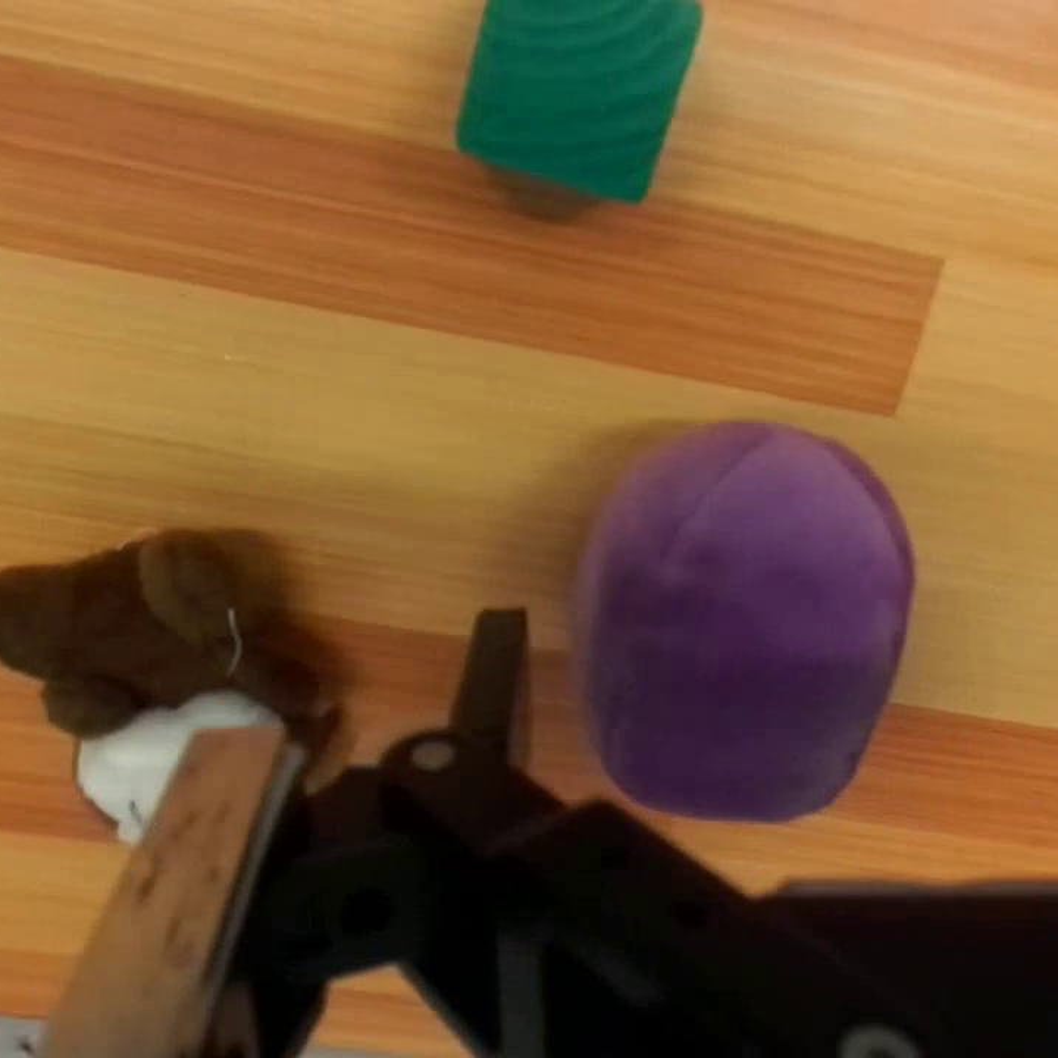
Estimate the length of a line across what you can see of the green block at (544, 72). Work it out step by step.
Physical size ≈ 3.0 cm
Endpoints: (471, 53), (674, 108)
Size in pixels = √((674 − 471)² + (108 − 53)²) = 210 px
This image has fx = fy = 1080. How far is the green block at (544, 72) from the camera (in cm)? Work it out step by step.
Depth = focal length × physical size / size in pixels = 1080 × 3.0 / 210 = 15.4 cm
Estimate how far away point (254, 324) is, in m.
0.20
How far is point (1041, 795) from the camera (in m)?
0.25
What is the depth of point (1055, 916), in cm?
9.4
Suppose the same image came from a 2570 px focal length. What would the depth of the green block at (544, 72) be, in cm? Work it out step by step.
Depth = focal length × physical size / size in pixels = 2570 × 3.0 / 210 = 36.7 cm
